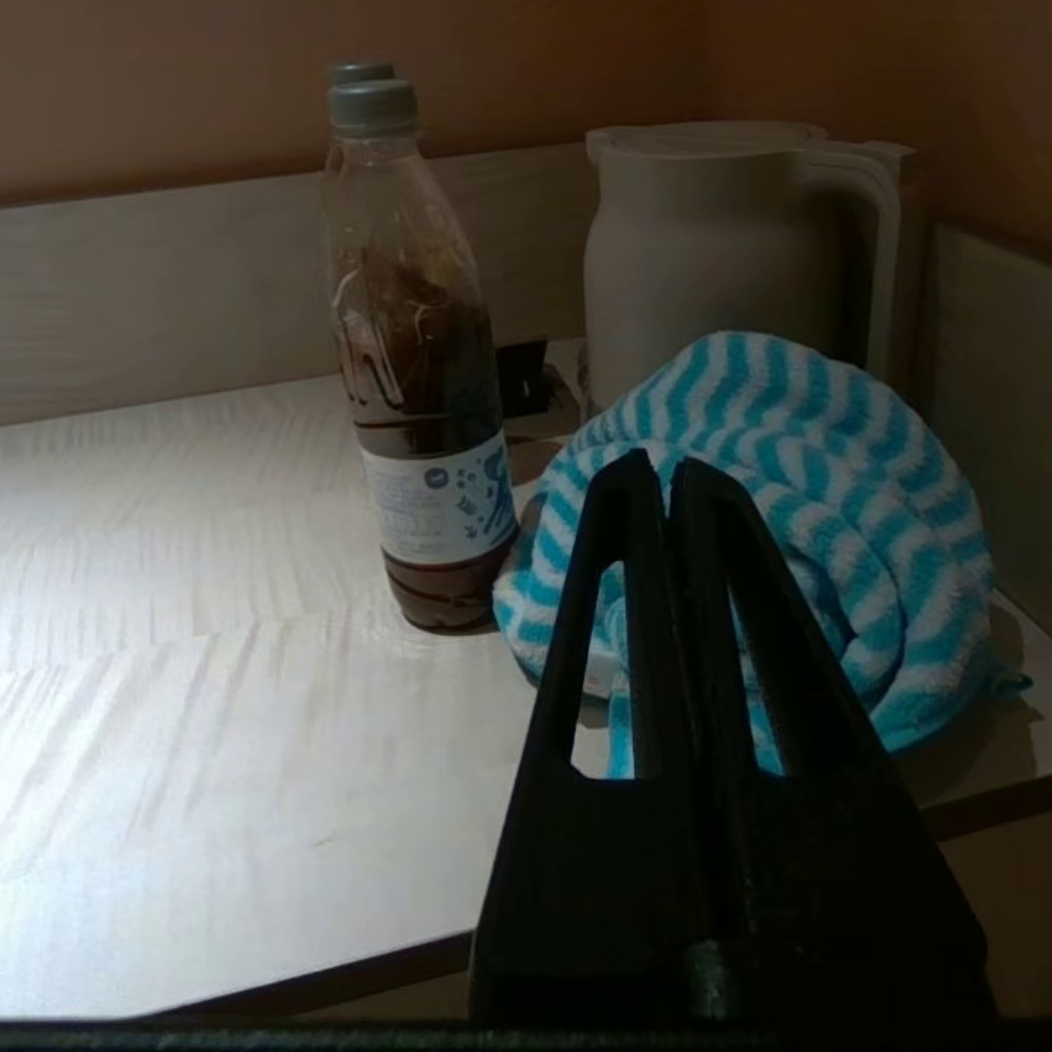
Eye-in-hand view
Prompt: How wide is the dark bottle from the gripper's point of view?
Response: 2.4 inches wide.

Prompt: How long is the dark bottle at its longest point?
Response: It measures roughly 9.4 inches.

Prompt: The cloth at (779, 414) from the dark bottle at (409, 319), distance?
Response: Just about 6.2 inches.

